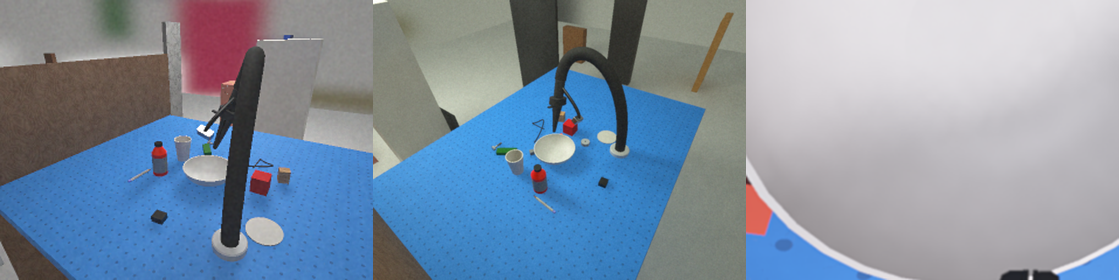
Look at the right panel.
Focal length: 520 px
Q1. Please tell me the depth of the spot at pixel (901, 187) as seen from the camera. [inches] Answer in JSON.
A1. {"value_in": 9.6}

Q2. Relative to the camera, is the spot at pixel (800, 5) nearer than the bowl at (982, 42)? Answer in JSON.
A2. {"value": true}

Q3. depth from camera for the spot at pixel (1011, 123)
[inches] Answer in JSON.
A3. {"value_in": 9.9}

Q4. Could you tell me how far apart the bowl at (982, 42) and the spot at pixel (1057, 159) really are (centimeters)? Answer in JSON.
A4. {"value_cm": 7.1}

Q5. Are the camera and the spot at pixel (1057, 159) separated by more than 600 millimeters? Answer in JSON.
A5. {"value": false}

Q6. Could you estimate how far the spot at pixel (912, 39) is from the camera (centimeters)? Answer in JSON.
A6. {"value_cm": 22.5}

